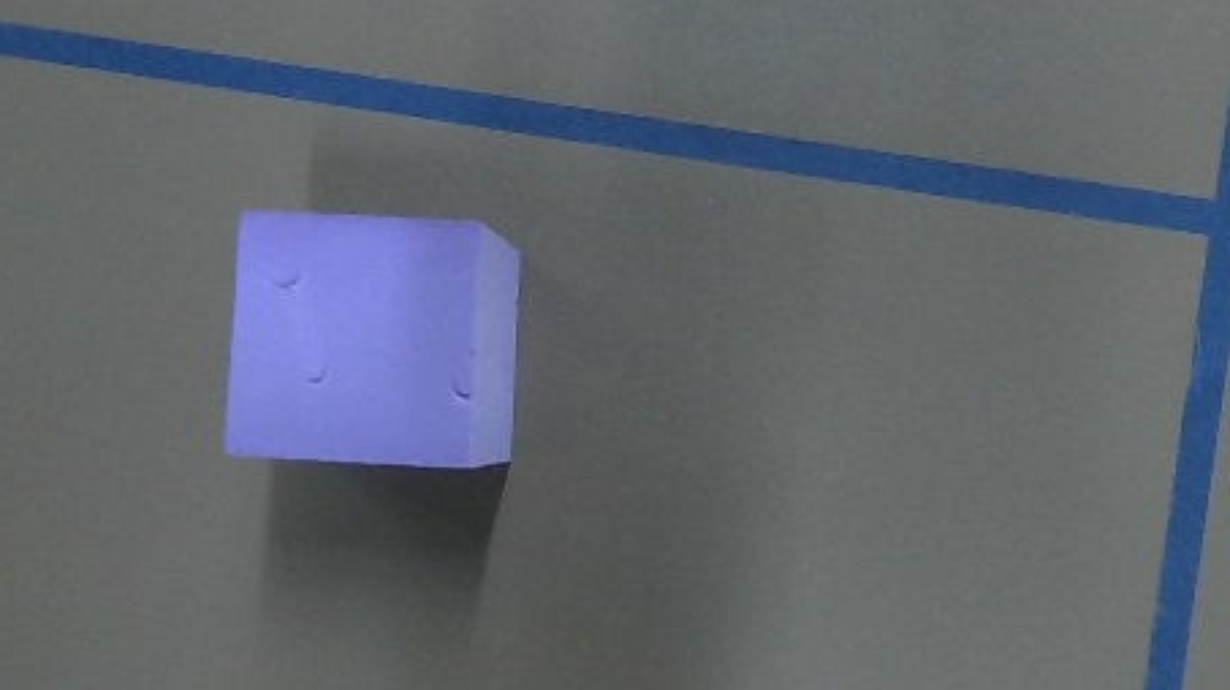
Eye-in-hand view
### Do you know how wide the purple block @ (x=370, y=346) is (cm)?
7.7 centimeters

### What depth does the camera see the purple block @ (x=370, y=346) at (cm)?
30.5 centimeters

